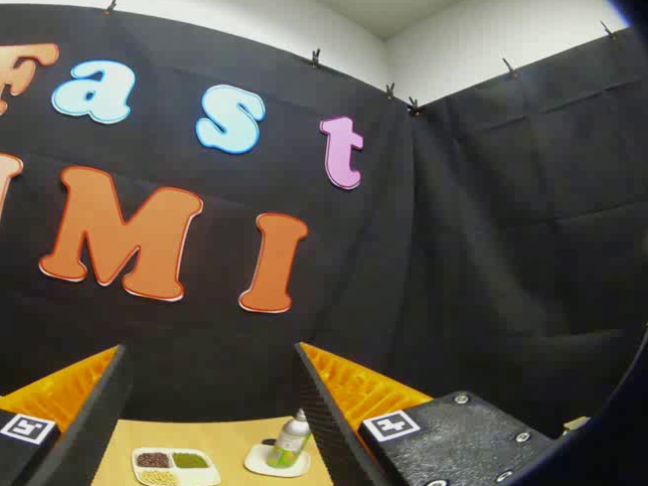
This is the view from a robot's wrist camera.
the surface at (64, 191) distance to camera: 565 mm
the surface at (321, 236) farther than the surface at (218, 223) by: 184 mm
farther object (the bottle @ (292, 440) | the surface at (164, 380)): The surface at (164, 380)
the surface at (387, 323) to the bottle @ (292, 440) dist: 668 mm
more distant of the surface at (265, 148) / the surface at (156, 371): The surface at (265, 148)
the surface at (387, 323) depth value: 1115 mm
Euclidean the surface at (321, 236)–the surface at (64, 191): 715 mm
